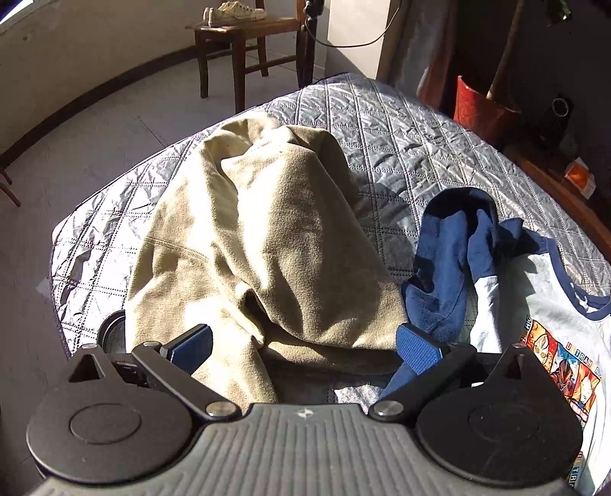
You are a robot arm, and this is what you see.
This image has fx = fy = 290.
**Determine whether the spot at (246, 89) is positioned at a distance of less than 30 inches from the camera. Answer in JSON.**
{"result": false}

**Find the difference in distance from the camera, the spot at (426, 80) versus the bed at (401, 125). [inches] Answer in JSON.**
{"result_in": 15.5}

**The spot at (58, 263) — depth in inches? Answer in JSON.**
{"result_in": 9.6}

